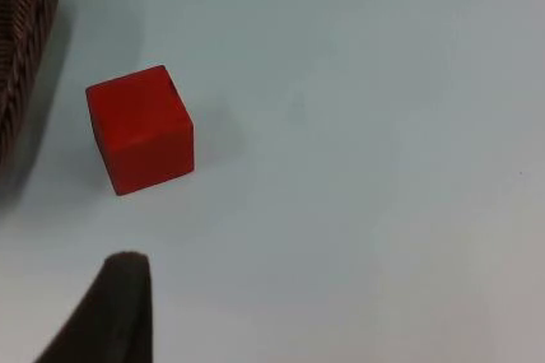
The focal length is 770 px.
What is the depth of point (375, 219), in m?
0.440
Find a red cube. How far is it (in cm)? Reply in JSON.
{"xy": [141, 129], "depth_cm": 42.8}
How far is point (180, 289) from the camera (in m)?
0.418
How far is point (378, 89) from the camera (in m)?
0.501
